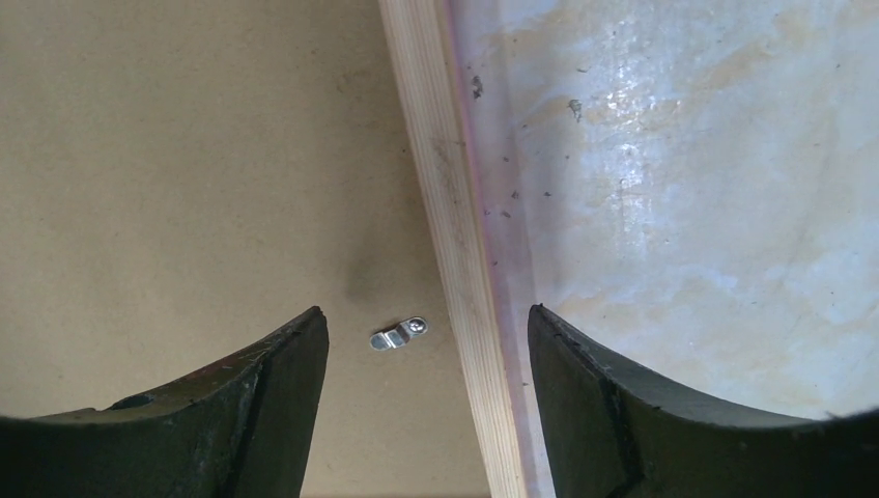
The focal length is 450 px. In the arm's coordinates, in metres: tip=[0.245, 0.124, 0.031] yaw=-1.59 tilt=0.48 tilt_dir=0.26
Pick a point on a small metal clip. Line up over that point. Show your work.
Small metal clip: at (392, 337)
Where the gripper would land: (435, 289)
Offset right in the picture ≈ -0.017 m
Offset up in the picture ≈ -0.023 m
Picture right, in the arm's axes = (cos(yaw), sin(yaw)) = (cos(-1.59), sin(-1.59)) = (-0.019, -1.000)
Picture up, in the arm's axes = (-sin(yaw), cos(yaw)) = (1.000, -0.019)
Move = offset right × picture right + offset up × picture up = -0.017 × (-0.019, -1.000) + (-0.023) × (1.000, -0.019) = (-0.023, 0.017) m
Target = tip + move = (0.245, 0.124) + (-0.023, 0.017) = (0.222, 0.141) m
Length of the move = √((-0.023)² + 0.017²) = 0.029 m
Lined up to begin with (within 0.02 m)? 0.029 ≥ 0.02, so no
